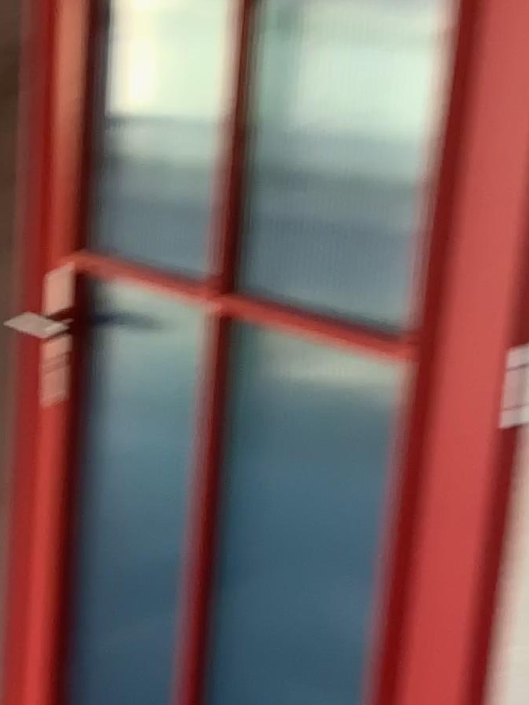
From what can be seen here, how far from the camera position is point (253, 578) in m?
1.83

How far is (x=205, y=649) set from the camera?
1900mm

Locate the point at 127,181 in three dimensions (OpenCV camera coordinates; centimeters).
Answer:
(-24, -31, 229)

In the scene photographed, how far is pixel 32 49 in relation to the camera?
2123mm

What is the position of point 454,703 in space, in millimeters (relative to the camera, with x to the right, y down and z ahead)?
(228, 419, 1505)

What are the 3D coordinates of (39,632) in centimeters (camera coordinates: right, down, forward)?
(-40, 49, 224)

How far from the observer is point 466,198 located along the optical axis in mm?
1433

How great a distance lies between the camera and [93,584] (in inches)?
95.7

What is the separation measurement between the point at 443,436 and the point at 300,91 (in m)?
0.52

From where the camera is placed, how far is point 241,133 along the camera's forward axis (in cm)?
172

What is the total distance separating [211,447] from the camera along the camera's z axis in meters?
1.82

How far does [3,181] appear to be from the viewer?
2.16m

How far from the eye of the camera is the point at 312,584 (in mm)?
1722
